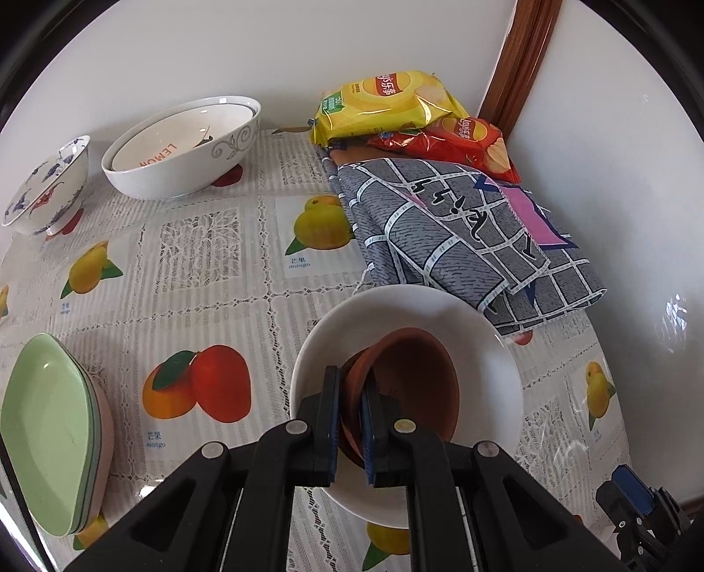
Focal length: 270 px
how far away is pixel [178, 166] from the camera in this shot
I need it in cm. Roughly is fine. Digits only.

18

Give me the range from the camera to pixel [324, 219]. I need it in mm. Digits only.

238

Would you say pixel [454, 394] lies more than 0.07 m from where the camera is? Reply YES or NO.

YES

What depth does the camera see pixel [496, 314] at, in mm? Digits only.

190

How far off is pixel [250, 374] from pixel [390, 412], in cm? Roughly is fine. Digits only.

11

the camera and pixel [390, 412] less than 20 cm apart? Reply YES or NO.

YES

